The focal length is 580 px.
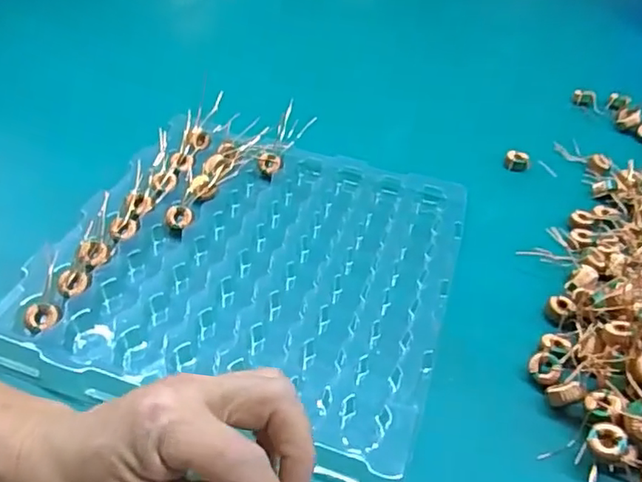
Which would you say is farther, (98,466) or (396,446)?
(396,446)

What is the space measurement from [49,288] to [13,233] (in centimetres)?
8.3

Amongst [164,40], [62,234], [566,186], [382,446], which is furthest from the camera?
[164,40]

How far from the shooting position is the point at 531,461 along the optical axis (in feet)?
1.17

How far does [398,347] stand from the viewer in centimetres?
40.0

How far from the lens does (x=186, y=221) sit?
1.524 feet

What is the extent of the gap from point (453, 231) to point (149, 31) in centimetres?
58.0

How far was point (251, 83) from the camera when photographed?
131.0 centimetres

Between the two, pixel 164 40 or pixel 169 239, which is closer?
pixel 169 239

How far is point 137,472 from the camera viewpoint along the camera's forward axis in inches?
9.84

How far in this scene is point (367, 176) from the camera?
1.746 ft

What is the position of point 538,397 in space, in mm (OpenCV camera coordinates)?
(145, 104, 388)

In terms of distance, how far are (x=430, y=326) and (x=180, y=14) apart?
666 millimetres

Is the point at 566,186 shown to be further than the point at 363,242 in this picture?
Yes

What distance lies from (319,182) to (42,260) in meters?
0.24

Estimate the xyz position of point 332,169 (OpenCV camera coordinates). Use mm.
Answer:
(11, -66, 539)

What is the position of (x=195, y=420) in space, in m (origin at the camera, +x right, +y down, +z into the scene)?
(-0.055, 0.078, 0.255)

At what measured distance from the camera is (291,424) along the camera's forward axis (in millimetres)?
263

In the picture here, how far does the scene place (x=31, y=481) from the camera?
10.34 inches

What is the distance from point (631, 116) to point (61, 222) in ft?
1.90

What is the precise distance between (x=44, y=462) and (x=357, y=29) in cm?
105.2

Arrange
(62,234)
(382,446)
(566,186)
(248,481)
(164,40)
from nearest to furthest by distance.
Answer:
(248,481)
(382,446)
(62,234)
(566,186)
(164,40)

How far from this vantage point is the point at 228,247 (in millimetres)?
459
